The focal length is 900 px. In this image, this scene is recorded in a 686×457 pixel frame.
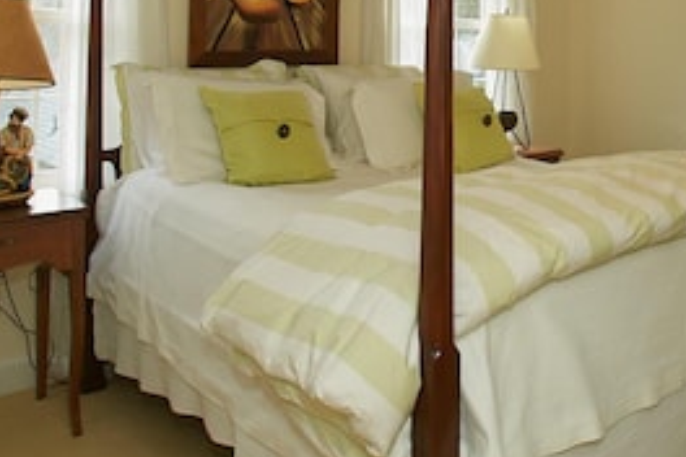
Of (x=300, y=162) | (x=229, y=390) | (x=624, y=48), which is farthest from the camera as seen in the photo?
(x=624, y=48)

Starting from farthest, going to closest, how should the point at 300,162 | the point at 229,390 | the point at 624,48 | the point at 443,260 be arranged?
the point at 624,48, the point at 300,162, the point at 229,390, the point at 443,260

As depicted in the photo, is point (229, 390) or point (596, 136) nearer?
point (229, 390)

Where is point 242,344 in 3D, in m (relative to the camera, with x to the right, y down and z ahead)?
(-0.21, 0.25, 2.09)

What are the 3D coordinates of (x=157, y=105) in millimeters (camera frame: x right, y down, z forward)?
(-631, -436, 3236)

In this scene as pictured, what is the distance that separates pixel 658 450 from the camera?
2206 millimetres

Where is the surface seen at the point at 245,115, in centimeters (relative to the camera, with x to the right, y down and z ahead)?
(-33, -39, 317)

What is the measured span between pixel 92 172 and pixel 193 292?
917 millimetres

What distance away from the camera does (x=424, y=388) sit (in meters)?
1.75

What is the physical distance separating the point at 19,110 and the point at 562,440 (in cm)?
228

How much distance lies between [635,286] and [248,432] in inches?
40.3

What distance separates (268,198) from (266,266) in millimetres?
715

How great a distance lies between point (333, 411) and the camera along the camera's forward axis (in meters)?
1.83

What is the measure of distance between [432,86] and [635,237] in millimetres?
703

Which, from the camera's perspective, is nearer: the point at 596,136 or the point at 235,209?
the point at 235,209

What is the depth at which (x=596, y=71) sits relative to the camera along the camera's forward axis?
197 inches

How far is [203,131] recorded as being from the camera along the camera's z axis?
3220 mm

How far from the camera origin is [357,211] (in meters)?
2.19

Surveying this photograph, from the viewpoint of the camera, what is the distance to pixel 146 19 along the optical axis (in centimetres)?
356

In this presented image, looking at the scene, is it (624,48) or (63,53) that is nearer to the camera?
(63,53)

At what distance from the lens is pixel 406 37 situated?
425 cm

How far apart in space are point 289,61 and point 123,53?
713mm

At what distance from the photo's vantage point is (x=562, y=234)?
1933 millimetres
